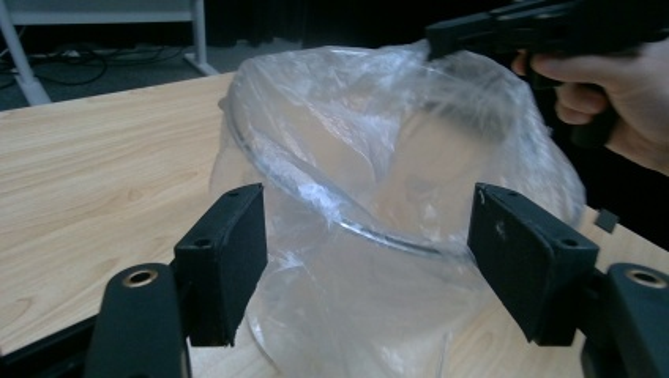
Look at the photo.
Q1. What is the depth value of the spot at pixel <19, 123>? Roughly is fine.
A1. 34 centimeters.

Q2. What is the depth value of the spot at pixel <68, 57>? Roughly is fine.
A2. 167 centimeters.

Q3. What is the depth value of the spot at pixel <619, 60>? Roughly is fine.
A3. 19 centimeters.

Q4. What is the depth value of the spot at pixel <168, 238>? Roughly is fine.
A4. 27 centimeters.

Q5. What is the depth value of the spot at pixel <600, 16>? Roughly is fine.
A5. 17 centimeters.

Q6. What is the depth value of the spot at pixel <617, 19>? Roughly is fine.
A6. 18 centimeters.

